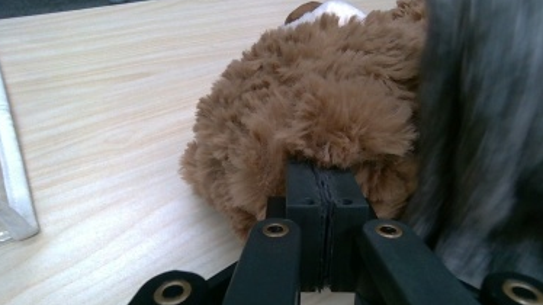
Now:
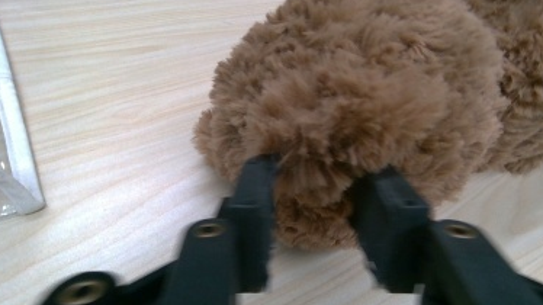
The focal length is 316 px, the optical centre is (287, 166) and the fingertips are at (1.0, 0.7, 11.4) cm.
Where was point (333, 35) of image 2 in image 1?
[304, 72]
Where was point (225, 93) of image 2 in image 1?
[207, 128]
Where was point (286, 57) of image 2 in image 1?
[262, 94]
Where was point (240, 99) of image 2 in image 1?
[221, 134]
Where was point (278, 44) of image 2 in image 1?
[254, 81]
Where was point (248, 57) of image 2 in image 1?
[227, 94]
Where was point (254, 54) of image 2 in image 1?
[233, 91]
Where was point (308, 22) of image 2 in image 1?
[281, 59]
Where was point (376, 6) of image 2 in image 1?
[342, 43]
